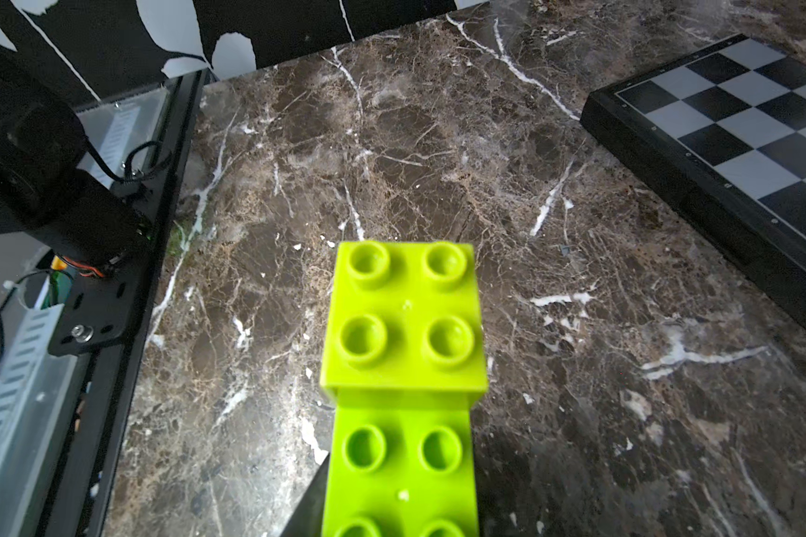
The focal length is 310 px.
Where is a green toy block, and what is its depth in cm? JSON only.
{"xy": [402, 506], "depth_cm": 6.4}
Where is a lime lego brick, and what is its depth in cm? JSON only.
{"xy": [405, 365], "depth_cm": 6.2}
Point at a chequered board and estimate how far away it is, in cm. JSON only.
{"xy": [751, 109], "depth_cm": 22.7}
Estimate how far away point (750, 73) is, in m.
0.244
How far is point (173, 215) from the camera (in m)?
0.321
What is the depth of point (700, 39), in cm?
31.7
